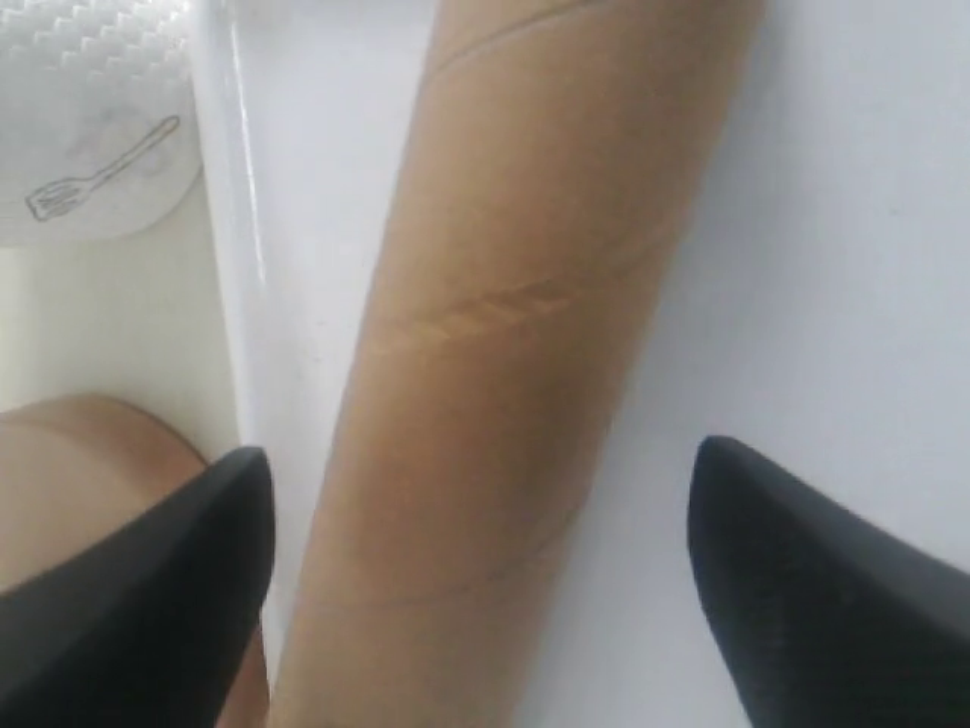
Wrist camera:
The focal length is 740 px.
Q: gripper has to go right for the white tray at 819,272? (yes/no)
A: Yes.
Q: how far is the empty cardboard tube at 514,349 off the gripper line vertically in the hand cam
Answer in centimeters. Digits only. Use signs: + is up.
A: 3.0
Q: would 7 centimetres of forward travel leave the gripper short of the white tray at 819,272
(yes/no)
A: No.
Q: How far should the hand move laterally to line up with the empty cardboard tube at 514,349 in centimeters? Digits only. Positive means right.
A: 0.3
Q: What's the depth of the empty cardboard tube at 514,349 in this frame in centimeters? Digits only.
A: 11.2
